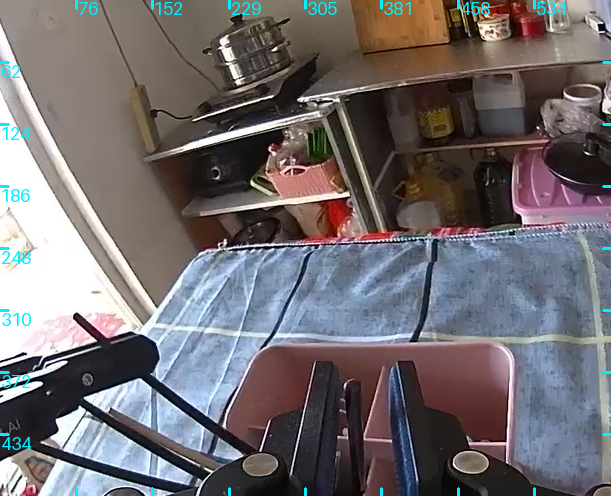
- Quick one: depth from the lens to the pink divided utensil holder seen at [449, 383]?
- 22.9 cm
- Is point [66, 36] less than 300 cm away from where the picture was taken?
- Yes
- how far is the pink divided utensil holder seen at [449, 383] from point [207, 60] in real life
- 181.1 cm
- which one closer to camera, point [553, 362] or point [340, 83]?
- Point [553, 362]
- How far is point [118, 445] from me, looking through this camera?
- 43.5 cm
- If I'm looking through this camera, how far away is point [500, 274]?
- 42.6 cm
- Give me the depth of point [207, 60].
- 175.2 cm
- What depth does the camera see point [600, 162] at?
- 102.9 cm
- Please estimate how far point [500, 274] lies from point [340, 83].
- 93.0 cm
